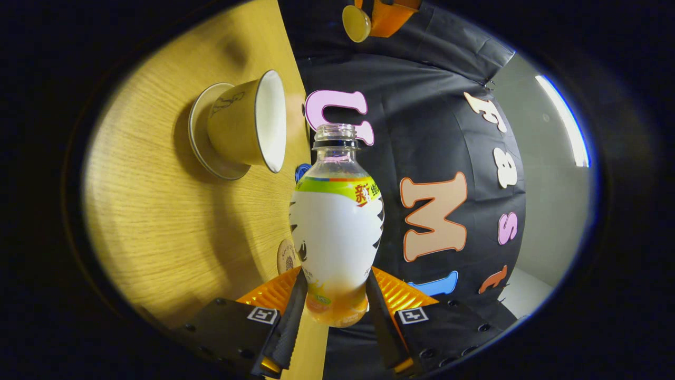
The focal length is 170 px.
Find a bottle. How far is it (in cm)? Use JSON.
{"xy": [336, 214], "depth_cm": 8.3}
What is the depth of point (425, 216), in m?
0.580
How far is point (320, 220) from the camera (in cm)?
8.4
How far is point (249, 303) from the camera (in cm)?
6.8
